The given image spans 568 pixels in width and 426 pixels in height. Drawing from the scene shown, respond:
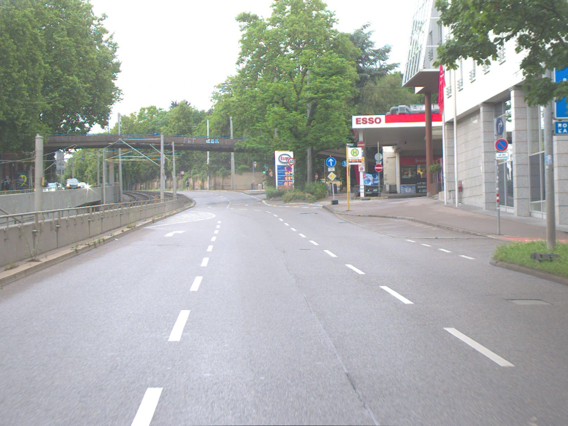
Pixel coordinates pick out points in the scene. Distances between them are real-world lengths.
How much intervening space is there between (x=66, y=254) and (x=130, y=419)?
1737cm

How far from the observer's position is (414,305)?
51.5 feet

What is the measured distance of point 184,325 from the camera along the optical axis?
13329 mm

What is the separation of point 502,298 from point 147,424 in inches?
389

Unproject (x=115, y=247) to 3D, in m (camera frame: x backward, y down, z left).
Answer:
(-29.69, 0.83, 4.12)

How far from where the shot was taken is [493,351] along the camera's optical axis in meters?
11.3

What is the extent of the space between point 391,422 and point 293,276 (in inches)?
494

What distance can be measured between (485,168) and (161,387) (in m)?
53.0

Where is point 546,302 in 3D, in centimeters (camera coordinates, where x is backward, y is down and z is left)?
(-1623, 118, -350)

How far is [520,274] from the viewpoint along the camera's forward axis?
2129 cm

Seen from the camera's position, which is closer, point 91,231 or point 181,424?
point 181,424

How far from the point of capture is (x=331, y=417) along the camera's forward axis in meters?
8.10

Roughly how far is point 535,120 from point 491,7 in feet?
101

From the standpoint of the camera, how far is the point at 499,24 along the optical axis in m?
20.4

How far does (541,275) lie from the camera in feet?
68.8

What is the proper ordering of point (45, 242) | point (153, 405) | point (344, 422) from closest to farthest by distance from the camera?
point (344, 422) → point (153, 405) → point (45, 242)

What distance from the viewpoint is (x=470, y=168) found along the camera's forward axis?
65.2m

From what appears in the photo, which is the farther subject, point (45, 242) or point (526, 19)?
point (45, 242)

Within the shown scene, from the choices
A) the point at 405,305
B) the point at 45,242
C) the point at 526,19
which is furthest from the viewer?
the point at 45,242

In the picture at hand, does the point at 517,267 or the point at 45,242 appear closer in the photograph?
the point at 517,267

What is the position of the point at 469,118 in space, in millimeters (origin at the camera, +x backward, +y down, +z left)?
(-65431, -5058, -9968)

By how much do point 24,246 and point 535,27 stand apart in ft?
35.6

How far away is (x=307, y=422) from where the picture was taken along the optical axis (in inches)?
313
